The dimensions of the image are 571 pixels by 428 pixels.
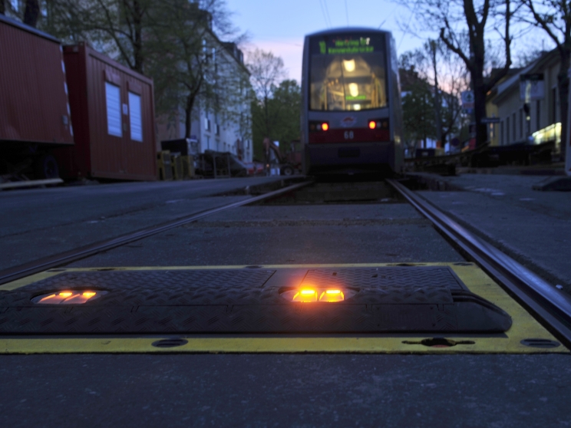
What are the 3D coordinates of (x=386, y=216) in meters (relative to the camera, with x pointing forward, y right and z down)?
(5.37, 0.91, 0.02)

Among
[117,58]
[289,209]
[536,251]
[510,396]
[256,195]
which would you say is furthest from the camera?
[117,58]

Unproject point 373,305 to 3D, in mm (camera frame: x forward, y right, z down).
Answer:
(1719, 254, 266)

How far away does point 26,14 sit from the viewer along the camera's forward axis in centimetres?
2149

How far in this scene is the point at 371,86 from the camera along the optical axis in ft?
43.4

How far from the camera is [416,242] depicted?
365 centimetres

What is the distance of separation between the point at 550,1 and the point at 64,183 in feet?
59.7

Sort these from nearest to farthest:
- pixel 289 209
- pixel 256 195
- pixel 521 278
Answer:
pixel 521 278 → pixel 289 209 → pixel 256 195

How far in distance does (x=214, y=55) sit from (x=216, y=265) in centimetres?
3404

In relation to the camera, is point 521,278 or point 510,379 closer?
point 510,379

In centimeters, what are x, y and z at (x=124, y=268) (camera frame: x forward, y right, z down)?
(271, -74, 25)

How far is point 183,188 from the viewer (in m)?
12.5

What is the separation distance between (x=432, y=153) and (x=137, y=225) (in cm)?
4920

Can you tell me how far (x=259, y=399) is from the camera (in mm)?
1259

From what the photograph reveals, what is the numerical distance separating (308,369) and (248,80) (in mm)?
47766

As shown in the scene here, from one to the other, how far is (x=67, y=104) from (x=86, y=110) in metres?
1.10

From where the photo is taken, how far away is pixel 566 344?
5.00ft

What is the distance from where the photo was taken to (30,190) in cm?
1376

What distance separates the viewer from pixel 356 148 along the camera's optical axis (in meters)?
13.3

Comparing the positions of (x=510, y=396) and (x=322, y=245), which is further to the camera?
(x=322, y=245)

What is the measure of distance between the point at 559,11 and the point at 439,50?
23.6 metres

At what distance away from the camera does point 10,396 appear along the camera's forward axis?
1300mm

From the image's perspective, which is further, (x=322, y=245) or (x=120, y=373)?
(x=322, y=245)
